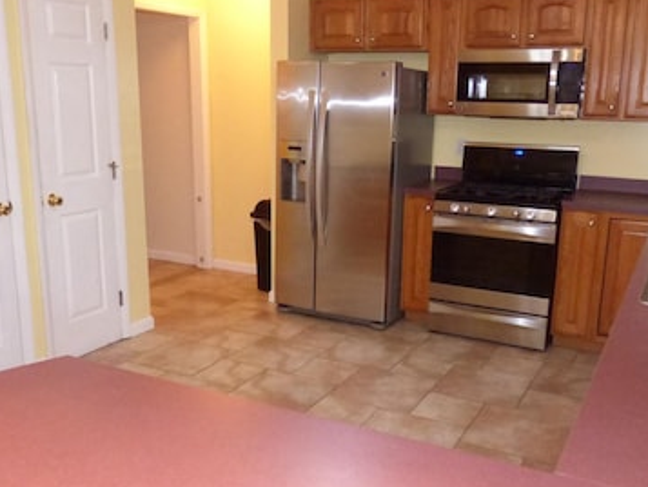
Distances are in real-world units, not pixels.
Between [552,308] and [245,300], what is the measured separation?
87.3 inches

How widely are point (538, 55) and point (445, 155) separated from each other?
1.01 meters

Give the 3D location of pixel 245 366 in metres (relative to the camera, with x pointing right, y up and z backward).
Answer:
(-0.44, -0.70, -3.93)

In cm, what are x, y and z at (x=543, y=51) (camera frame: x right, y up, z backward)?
(130, 113, -410)

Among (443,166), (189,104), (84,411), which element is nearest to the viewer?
(84,411)

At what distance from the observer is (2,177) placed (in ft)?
11.4

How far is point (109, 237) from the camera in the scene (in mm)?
4132

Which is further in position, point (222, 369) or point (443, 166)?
point (443, 166)

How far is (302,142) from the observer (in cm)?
449

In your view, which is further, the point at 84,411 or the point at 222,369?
the point at 222,369

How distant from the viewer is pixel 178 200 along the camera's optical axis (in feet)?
20.1

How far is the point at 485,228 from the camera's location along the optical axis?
4125 mm

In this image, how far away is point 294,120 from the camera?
449 centimetres

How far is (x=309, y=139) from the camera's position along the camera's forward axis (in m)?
4.45

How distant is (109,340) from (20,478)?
3263 mm

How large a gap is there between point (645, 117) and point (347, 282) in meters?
2.05

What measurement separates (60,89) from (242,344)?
1760mm

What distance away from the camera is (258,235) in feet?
17.5

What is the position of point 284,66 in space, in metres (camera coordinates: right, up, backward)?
(-0.25, 1.13, -4.49)

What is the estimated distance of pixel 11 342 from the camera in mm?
3626

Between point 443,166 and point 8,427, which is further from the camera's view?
point 443,166

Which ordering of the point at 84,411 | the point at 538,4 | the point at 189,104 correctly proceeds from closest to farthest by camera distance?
the point at 84,411 < the point at 538,4 < the point at 189,104

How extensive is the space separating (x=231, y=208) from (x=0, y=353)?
2.63m
